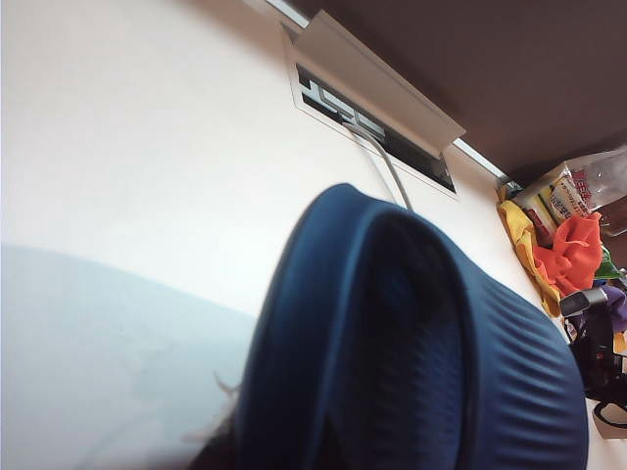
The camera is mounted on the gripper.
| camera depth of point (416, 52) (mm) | 613 |
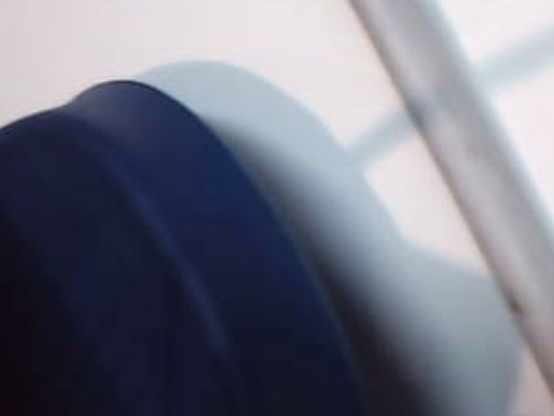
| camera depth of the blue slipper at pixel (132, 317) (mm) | 127 |
